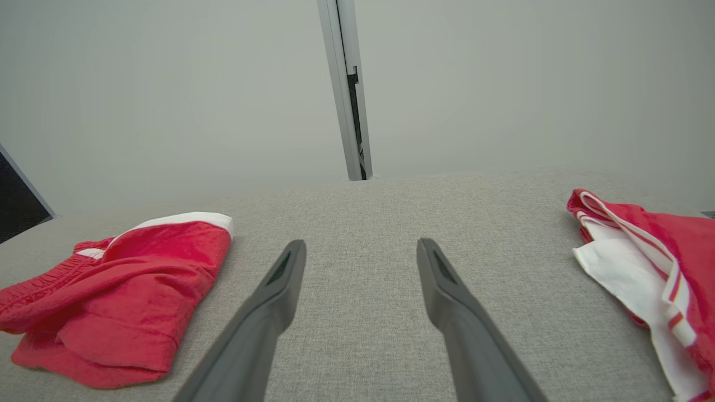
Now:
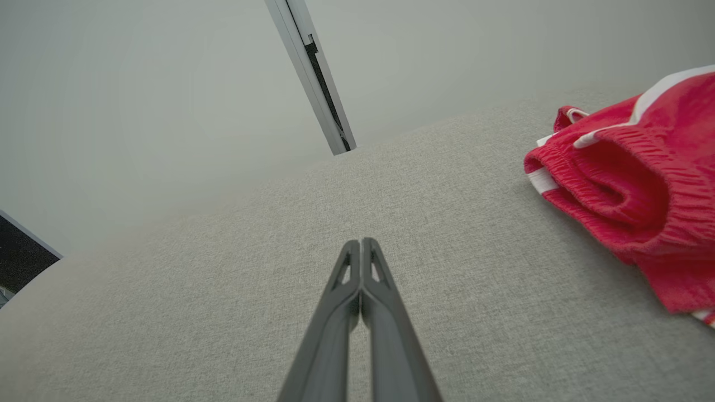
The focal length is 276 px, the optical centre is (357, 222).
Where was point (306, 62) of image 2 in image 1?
[345, 90]
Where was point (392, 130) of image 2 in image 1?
[409, 169]
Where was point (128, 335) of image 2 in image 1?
hidden
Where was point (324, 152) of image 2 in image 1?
[341, 175]
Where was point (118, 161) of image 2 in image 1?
[141, 137]
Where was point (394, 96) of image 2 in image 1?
[418, 138]
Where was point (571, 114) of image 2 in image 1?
[582, 196]
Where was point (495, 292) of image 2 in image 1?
hidden
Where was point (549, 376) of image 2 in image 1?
out of view
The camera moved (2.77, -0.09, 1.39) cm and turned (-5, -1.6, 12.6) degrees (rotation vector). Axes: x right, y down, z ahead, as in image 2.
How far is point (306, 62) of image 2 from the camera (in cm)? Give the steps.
In image 1: (345, 90)
Lens distortion: small
Without the rotation = (345, 90) rotated by (5, 1.6, -12.6) degrees = (320, 65)
Shift in x = 320 − 306 = 14 px
Pixels from centre = 320 − 357 = -37 px
Depth = (focal length × move right − pixels from centre × move ahead) / shift = (276 × 2.77 − (-37) × 1.39) / 14 = (764.52 − (-51.43)) / 14 = 815.95 / 14 = 58.3 cm
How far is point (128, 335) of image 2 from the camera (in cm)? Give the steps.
In image 1: hidden, so can't triangulate
Depth by eye ≈ 25.3 cm
